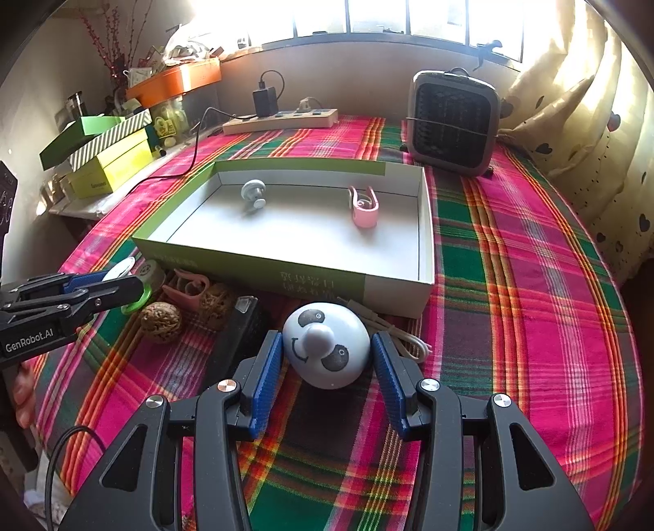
Operator: The box near (393, 286) or the small heater near (454, 123), farther from camera? Reply in plain English.
Robot: The small heater is more distant.
Operator: How wide is the white panda-faced egg toy near (325, 349) where the fingers would close on it? Reply in plain English.
Robot: Maybe 1.6 inches.
Operator: At what distance from the camera does the power strip near (282, 119) appear? Reply in plain English.
Robot: I'd say 17.1 inches.
Operator: closer one? the white panda-faced egg toy near (325, 349) / the pink clip near (188, 288)
Reply in plain English.
Robot: The white panda-faced egg toy is closer.
